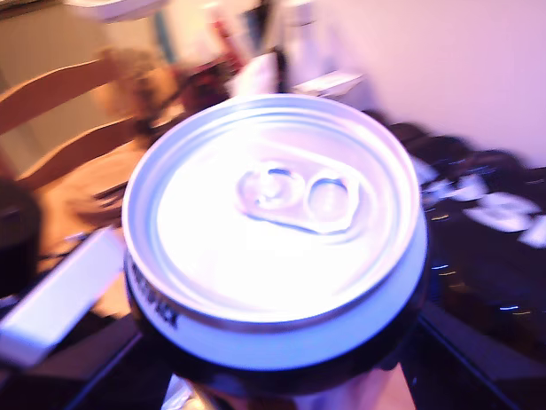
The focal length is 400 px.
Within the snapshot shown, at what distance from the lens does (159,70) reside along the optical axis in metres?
0.953

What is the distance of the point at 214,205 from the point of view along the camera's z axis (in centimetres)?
8.7

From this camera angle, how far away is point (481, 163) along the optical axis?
1.617 feet

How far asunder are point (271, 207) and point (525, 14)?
1.680 feet

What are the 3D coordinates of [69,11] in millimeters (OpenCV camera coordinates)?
(-851, -807, 1711)

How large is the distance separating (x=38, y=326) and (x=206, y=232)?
5.33 inches

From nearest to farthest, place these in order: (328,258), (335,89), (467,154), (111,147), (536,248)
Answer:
(328,258) → (536,248) → (467,154) → (335,89) → (111,147)

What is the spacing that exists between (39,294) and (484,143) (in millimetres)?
570

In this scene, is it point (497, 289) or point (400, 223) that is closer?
point (400, 223)

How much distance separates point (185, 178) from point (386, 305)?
52 mm

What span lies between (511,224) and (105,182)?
60.1 centimetres

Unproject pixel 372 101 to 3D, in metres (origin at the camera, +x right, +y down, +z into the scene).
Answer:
(0.167, -0.173, 0.673)

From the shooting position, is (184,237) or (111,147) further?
(111,147)

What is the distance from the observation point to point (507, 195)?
0.453 meters

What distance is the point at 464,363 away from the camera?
0.085 m

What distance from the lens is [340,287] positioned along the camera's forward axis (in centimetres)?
7.2

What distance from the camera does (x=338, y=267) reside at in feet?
0.245

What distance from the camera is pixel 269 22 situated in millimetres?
678

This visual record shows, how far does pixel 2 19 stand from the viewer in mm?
1632

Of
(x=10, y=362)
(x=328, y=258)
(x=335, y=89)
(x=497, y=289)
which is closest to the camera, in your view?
(x=328, y=258)

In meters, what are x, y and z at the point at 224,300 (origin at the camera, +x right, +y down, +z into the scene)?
(-0.009, 0.017, 0.071)

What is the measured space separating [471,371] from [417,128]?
1.808 ft

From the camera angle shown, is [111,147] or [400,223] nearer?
[400,223]
